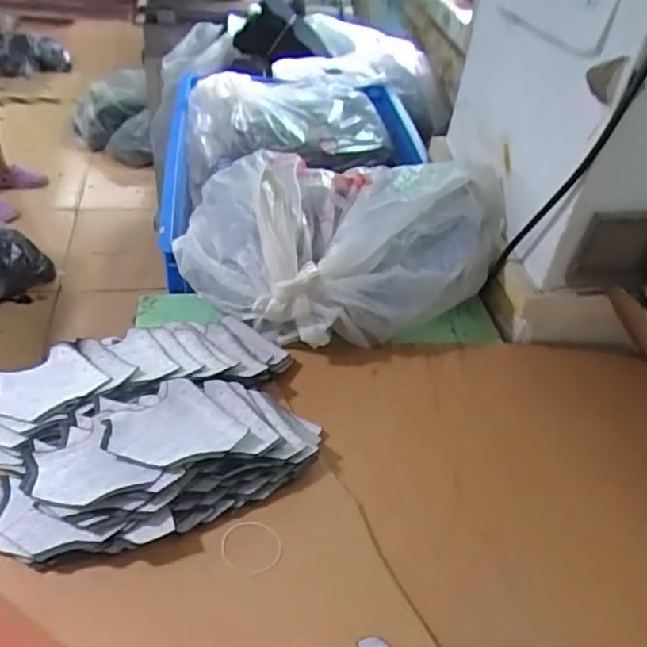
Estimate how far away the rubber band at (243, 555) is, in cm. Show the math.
Edge pixels: (220, 547), (282, 547)
Physical size: about 6.1 cm
Size in pixels = 282 - 220 = 62 px
Focal length: about 610 px
Distance from the camera = focal length * physical size / size in pixels = 610 * 6.1 / 62 = 60.0 cm
